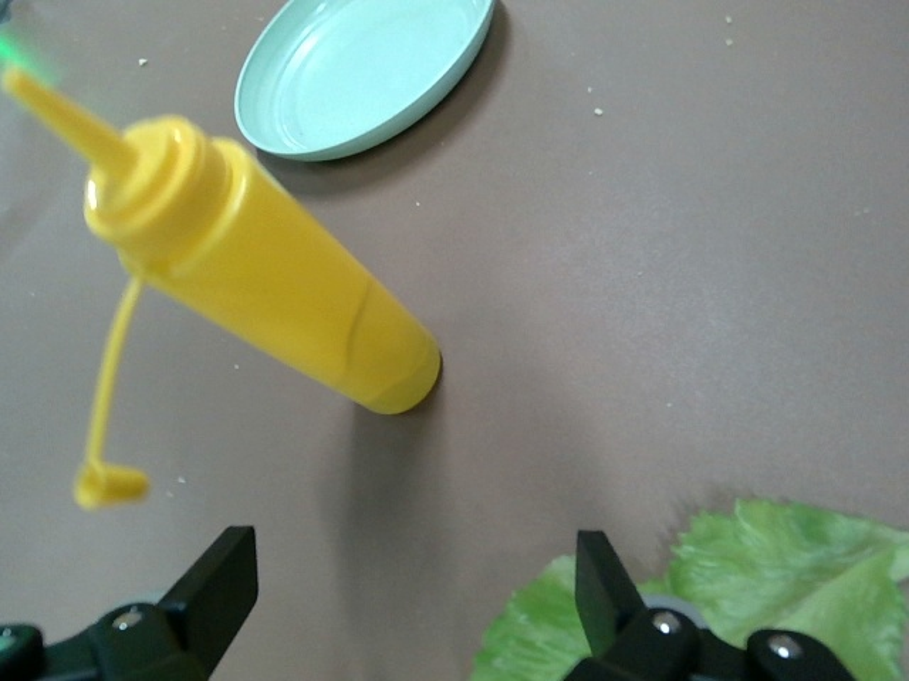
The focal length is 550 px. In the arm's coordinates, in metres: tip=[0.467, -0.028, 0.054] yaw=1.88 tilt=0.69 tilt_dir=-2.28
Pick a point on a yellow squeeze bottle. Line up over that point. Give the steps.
Yellow squeeze bottle: at (200, 223)
Going straight down, the gripper lands at: (492, 557)
Offset right in the image ≈ -0.022 m
Offset up in the image ≈ 0.069 m
Image right, in the arm's axes = (cos(yaw), sin(yaw)) = (cos(1.88), sin(1.88)) = (-0.304, 0.953)
Image up, in the arm's axes = (-sin(yaw), cos(yaw)) = (-0.953, -0.304)
Move = offset right × image right + offset up × image up = -0.022 × (-0.304, 0.953) + 0.069 × (-0.953, -0.304) = (-0.059, -0.042) m
Goal = tip + move = (0.467, -0.028) + (-0.059, -0.042) = (0.408, -0.070) m
Distance to move = √((-0.059)² + (-0.042)²) = 0.072 m
Already lined up (within 0.02 m)? 0.072 ≥ 0.02, so no
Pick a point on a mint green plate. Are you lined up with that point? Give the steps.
Mint green plate: at (338, 74)
Going straight down, the gripper lands at: (492, 557)
Offset right in the image ≈ -0.098 m
Offset up in the image ≈ 0.325 m
Image right, in the arm's axes = (cos(yaw), sin(yaw)) = (cos(1.88), sin(1.88)) = (-0.304, 0.953)
Image up, in the arm's axes = (-sin(yaw), cos(yaw)) = (-0.953, -0.304)
Move = offset right × image right + offset up × image up = -0.098 × (-0.304, 0.953) + 0.325 × (-0.953, -0.304) = (-0.280, -0.192) m
Goal = tip + move = (0.467, -0.028) + (-0.280, -0.192) = (0.187, -0.220) m
Distance to move = √((-0.280)² + (-0.192)²) = 0.340 m
Lined up (within 0.02 m)? 0.340 ≥ 0.02, so no
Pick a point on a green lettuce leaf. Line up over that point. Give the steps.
Green lettuce leaf: at (777, 566)
Going straight down, the gripper lands at: (492, 557)
Offset right in the image ≈ 0.097 m
Offset up in the image ≈ -0.009 m
Image right, in the arm's axes = (cos(yaw), sin(yaw)) = (cos(1.88), sin(1.88)) = (-0.304, 0.953)
Image up, in the arm's axes = (-sin(yaw), cos(yaw)) = (-0.953, -0.304)
Move = offset right × image right + offset up × image up = 0.097 × (-0.304, 0.953) + (-0.009) × (-0.953, -0.304) = (-0.021, 0.095) m
Goal = tip + move = (0.467, -0.028) + (-0.021, 0.095) = (0.446, 0.067) m
Distance to move = √((-0.021)² + 0.095²) = 0.097 m
Already lined up (within 0.02 m)? 0.097 ≥ 0.02, so no
